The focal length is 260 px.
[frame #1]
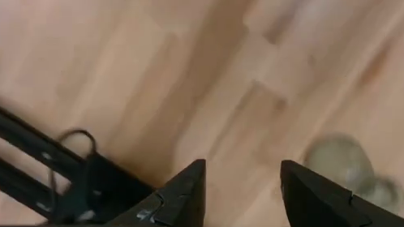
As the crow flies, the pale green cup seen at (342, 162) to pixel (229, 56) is 18cm.
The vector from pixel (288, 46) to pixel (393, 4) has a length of 11cm.
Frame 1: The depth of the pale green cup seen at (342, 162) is 29cm.
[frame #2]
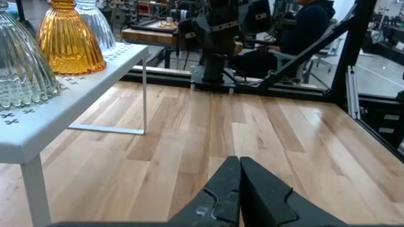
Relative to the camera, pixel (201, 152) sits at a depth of 42cm.
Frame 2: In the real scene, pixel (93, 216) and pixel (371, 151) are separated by 48cm, point to point.
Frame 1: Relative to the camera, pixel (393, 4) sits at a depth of 26cm.
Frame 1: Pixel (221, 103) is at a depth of 30cm.
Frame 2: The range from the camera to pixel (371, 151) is 47cm.
